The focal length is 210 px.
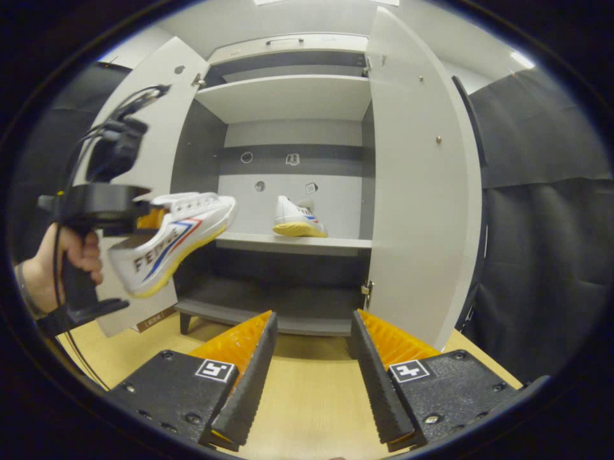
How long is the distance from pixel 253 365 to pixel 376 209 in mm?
329

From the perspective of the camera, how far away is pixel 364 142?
0.57 m

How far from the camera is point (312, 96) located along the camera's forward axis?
0.47 metres

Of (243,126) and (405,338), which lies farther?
(243,126)

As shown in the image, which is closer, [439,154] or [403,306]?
[439,154]

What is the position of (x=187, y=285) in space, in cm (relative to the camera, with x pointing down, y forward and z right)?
(17.2, 47.5, -33.2)

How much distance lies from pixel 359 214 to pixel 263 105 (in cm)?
50.6

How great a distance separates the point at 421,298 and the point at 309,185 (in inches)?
21.33

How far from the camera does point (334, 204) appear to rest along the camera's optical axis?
2.105 ft

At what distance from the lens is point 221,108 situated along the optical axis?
0.50m

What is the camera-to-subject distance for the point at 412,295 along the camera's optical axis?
0.622 feet

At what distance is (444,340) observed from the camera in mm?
120

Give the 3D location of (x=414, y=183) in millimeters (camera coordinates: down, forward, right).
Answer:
(-62, 206, 122)

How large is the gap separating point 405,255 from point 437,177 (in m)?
0.11

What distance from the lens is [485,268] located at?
0.77 metres

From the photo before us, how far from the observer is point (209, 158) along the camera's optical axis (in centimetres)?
57.5

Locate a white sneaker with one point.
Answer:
(170, 239)

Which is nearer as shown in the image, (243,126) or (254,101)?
(254,101)
